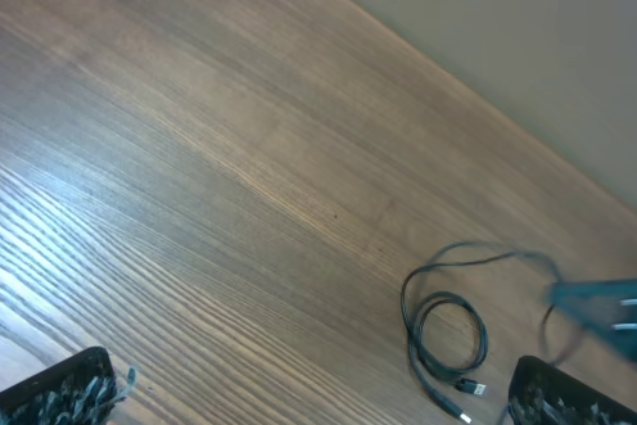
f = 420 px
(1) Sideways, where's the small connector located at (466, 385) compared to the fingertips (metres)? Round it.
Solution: 0.16 metres right to line up with the small connector located at (466, 385).
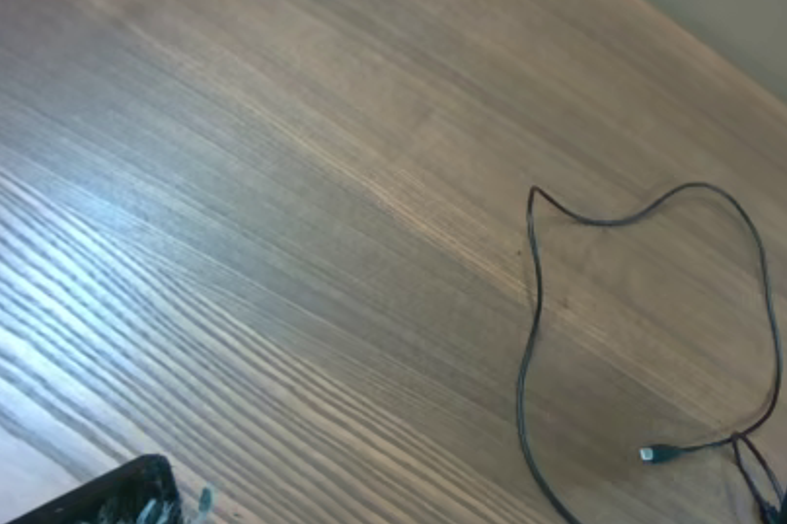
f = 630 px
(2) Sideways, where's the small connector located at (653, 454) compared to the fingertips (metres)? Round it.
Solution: 0.12 metres right to line up with the small connector located at (653, 454).
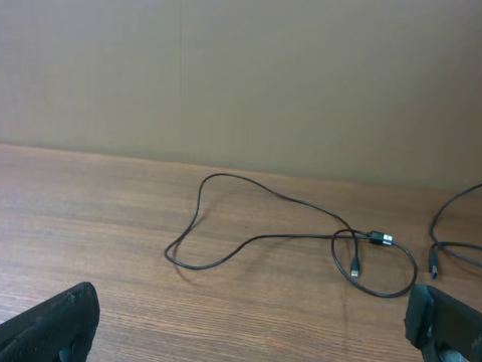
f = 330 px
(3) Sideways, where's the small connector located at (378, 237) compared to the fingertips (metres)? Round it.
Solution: 0.16 metres right to line up with the small connector located at (378, 237).
